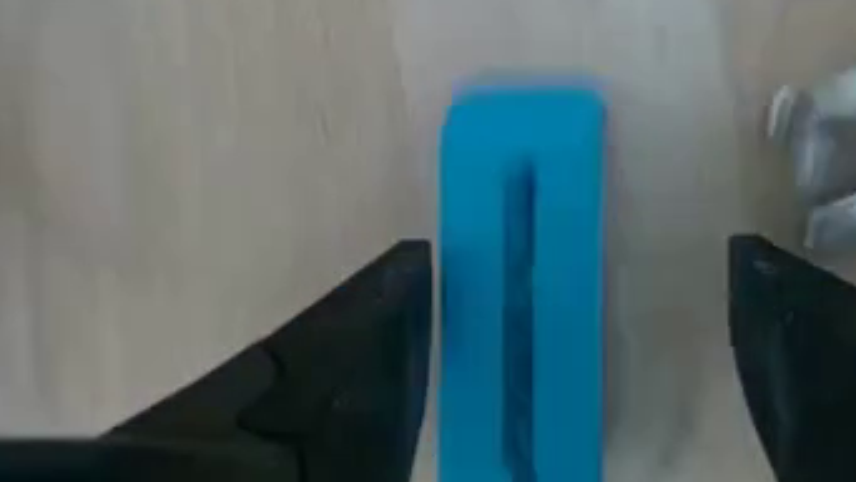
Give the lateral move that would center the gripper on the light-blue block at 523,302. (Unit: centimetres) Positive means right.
-0.7
